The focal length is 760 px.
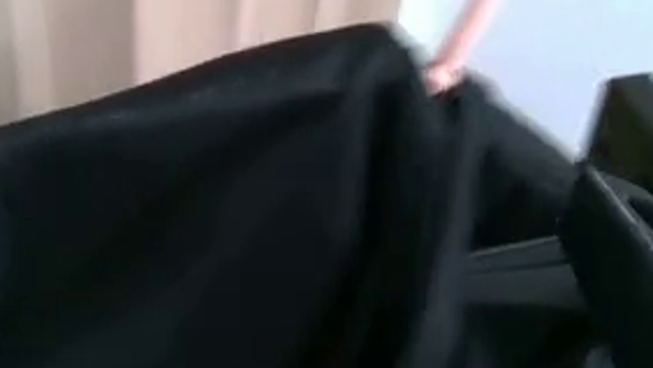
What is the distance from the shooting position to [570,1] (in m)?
1.239

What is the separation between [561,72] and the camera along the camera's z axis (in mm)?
1294

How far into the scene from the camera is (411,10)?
47.55 inches

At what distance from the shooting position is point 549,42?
1287 mm

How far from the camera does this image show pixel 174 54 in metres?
0.872

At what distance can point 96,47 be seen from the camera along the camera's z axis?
2.575 ft

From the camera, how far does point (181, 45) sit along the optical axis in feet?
2.870
